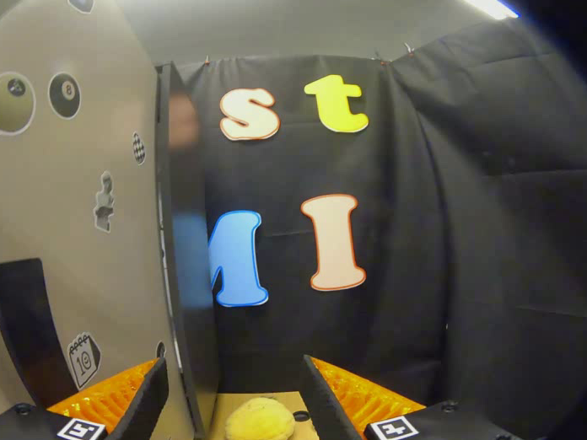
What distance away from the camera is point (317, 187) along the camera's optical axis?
0.840 metres

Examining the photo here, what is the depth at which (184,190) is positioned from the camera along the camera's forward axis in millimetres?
467

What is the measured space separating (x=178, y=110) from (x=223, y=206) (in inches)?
15.63

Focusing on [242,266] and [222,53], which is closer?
[242,266]

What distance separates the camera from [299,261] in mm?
811

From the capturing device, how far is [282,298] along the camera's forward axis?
2.601 feet

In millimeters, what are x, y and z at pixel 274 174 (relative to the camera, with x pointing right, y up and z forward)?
(-54, 158, 835)

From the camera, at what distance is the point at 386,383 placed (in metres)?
0.777

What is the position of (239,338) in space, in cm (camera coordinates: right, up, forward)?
(-15.5, -41.1, 75.4)

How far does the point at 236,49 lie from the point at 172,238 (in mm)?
1046

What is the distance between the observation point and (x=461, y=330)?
0.632 metres

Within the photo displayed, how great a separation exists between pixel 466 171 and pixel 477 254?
0.261 meters

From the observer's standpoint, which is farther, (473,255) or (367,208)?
(367,208)

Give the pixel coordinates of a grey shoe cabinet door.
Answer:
(55, 217)

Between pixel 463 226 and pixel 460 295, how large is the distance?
8.72 inches

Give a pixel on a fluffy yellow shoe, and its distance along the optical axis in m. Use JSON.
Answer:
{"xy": [259, 424], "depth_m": 0.451}

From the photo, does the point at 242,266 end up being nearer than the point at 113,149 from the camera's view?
No

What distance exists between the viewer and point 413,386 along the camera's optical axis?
29.26 inches

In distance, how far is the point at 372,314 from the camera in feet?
2.647
